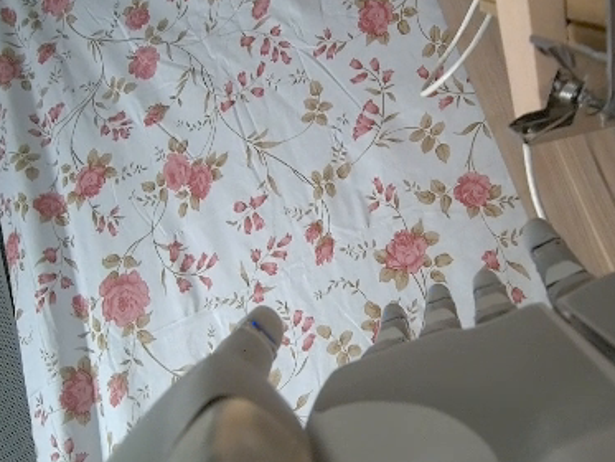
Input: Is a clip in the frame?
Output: yes
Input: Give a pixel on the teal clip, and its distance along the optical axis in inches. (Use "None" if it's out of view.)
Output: None
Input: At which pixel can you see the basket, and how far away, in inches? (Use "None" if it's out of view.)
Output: None
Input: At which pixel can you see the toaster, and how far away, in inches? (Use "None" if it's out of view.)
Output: None
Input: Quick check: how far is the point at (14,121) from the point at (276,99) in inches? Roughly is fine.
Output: 20
